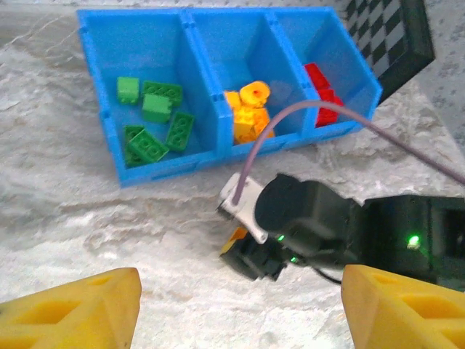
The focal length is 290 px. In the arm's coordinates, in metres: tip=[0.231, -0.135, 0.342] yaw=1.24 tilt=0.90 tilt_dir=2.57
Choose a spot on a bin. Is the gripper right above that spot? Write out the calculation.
Bin: at (189, 18)
Going straight down, the gripper lands at: (171, 296)
Gap right in the image ≈ -0.016 m (measured parallel to the ground, though from here the point appears right of the landing spot)
Gap up in the image ≈ 0.394 m
Image right, in the arm's axes = (cos(yaw), sin(yaw)) = (cos(1.24), sin(1.24)) = (0.325, 0.946)
Image up, in the arm's axes = (-sin(yaw), cos(yaw)) = (-0.946, 0.325)
Move = gap right · image right + gap up · image up = -0.016 · (0.325, 0.946) + 0.394 · (-0.946, 0.325) = (-0.378, 0.113) m
New position = tip + move = (0.231, -0.135) + (-0.378, 0.113) = (-0.147, -0.022) m
Distance to move = √((-0.378)² + 0.113²) = 0.395 m
Lined up (within 0.02 m)? 0.395 ≥ 0.02, so no
